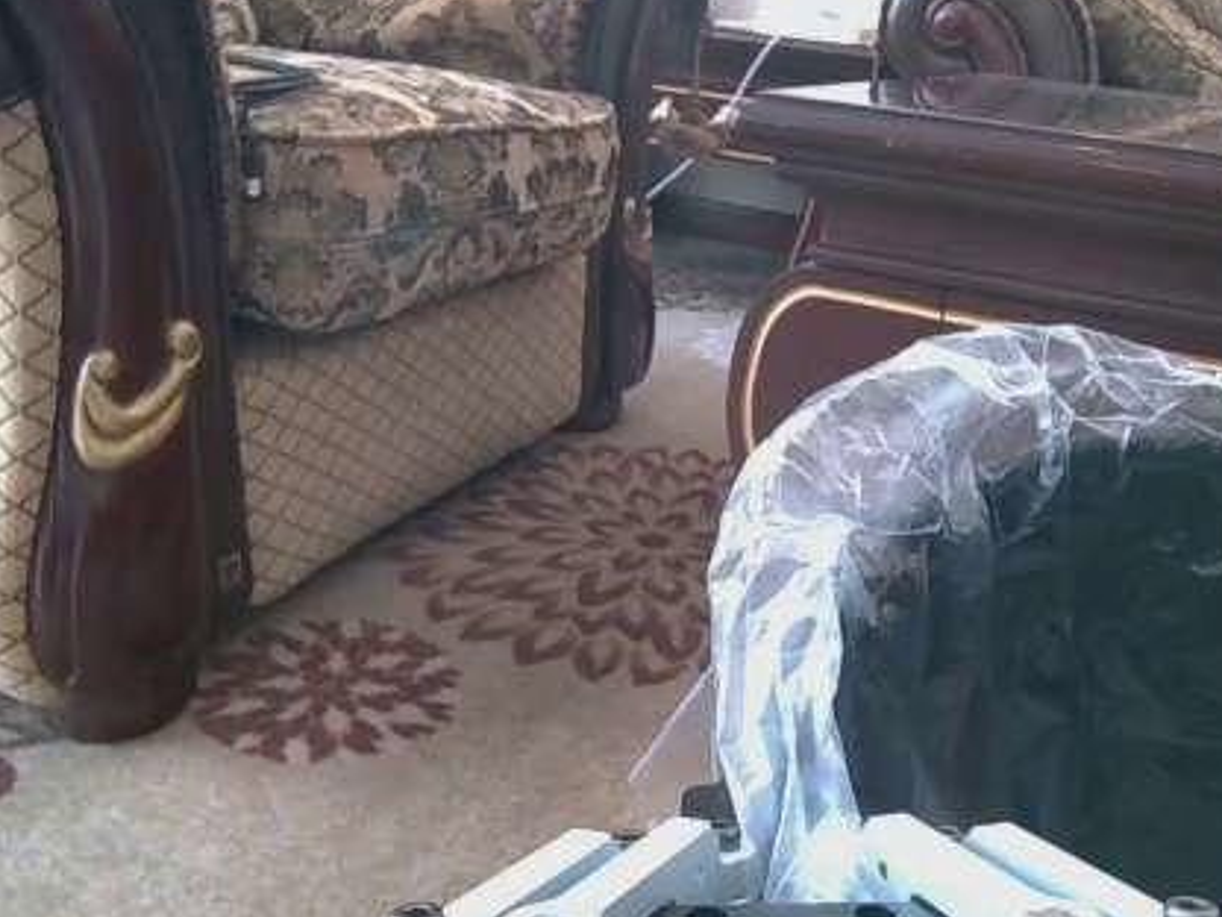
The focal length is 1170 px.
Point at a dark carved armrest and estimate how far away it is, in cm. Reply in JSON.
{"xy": [970, 7], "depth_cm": 171.3}
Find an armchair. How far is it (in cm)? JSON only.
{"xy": [201, 301], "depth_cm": 83.6}
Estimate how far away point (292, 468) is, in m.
1.002
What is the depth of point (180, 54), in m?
0.766
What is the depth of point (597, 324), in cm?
150.3
